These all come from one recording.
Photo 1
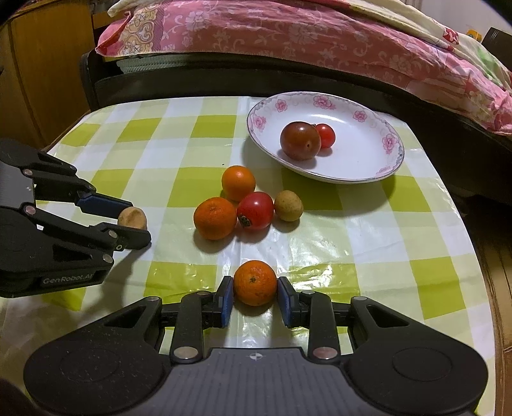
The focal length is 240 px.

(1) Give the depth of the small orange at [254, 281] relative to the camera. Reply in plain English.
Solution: The small orange at [254, 281] sits 135 mm from the camera.
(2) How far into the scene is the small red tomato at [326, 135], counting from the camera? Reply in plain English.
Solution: The distance between the lens and the small red tomato at [326, 135] is 238 mm.
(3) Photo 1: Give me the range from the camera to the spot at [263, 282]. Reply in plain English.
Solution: The distance from the camera to the spot at [263, 282] is 135 mm.
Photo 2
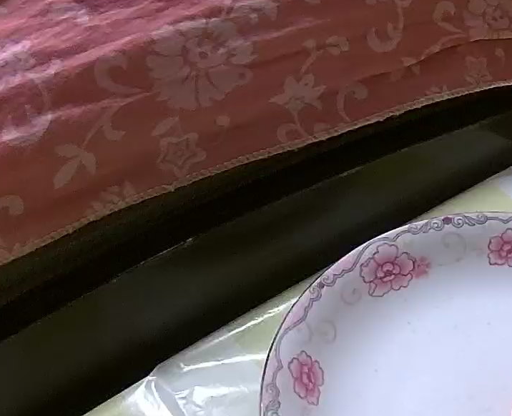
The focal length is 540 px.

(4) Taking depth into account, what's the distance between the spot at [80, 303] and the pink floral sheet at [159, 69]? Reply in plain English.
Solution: In the real scene, the spot at [80, 303] and the pink floral sheet at [159, 69] are separated by 98 mm, point to point.
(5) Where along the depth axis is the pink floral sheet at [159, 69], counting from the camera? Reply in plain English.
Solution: Judging by eye, the pink floral sheet at [159, 69] is 207 mm from the camera.
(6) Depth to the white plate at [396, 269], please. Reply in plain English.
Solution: The depth of the white plate at [396, 269] is 222 mm.
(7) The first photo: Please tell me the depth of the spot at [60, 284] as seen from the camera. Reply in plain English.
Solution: The depth of the spot at [60, 284] is 87 mm.
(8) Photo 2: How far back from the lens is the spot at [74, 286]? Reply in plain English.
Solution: Relative to the camera, the spot at [74, 286] sits at a depth of 213 mm.
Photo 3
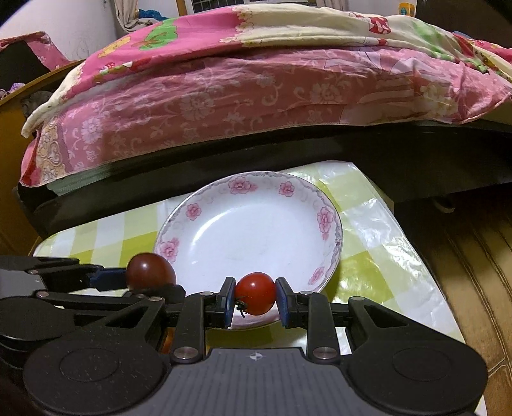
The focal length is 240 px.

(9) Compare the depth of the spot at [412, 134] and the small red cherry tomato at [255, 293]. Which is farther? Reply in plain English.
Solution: From the camera's viewpoint, the farther of the spot at [412, 134] and the small red cherry tomato at [255, 293] is the spot at [412, 134].
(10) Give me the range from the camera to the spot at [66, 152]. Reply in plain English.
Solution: Seen from the camera, the spot at [66, 152] lies at a depth of 272 mm.
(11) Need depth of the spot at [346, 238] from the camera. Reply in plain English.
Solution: The spot at [346, 238] has a depth from the camera of 231 mm.
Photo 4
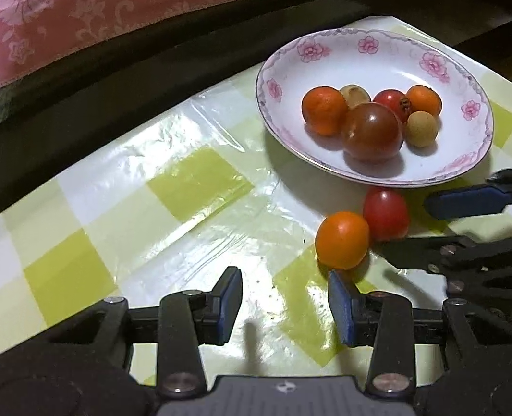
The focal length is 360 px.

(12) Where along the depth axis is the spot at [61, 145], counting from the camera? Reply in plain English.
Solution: The spot at [61, 145] sits 256 mm from the camera.
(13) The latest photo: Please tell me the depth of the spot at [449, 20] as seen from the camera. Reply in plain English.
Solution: The range from the camera to the spot at [449, 20] is 455 mm.
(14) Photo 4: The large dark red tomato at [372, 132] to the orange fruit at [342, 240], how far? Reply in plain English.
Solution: The distance separating the large dark red tomato at [372, 132] and the orange fruit at [342, 240] is roughly 73 mm.
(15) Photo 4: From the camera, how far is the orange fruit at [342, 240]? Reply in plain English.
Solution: The estimated depth of the orange fruit at [342, 240] from the camera is 186 mm.
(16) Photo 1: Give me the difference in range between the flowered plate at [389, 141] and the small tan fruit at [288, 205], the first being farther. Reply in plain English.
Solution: The offset in depth of the flowered plate at [389, 141] relative to the small tan fruit at [288, 205] is 54 mm.
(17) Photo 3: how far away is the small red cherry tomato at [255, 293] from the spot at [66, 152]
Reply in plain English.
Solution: The vector from the spot at [66, 152] to the small red cherry tomato at [255, 293] has a length of 369 mm.
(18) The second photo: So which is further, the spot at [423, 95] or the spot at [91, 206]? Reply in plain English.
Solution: From the camera's viewpoint, the farther of the spot at [423, 95] and the spot at [91, 206] is the spot at [423, 95].
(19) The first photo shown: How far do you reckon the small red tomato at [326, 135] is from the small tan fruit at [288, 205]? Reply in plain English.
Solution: The small red tomato at [326, 135] and the small tan fruit at [288, 205] sit about 106 mm from each other.
